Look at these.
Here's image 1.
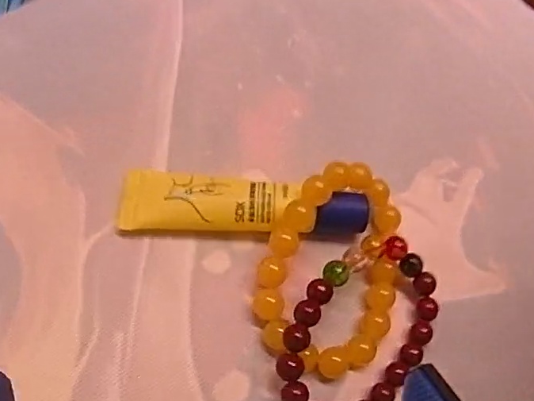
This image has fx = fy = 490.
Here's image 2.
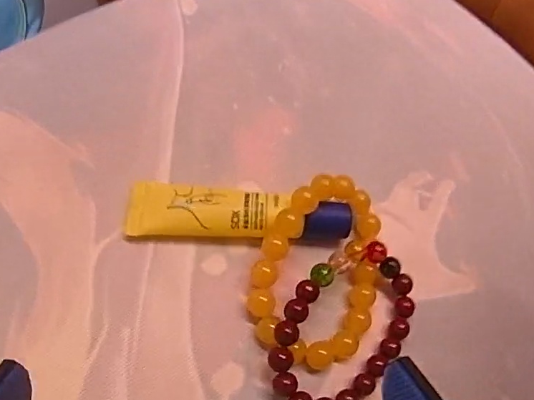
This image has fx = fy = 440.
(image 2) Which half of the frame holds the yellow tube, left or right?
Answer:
Left
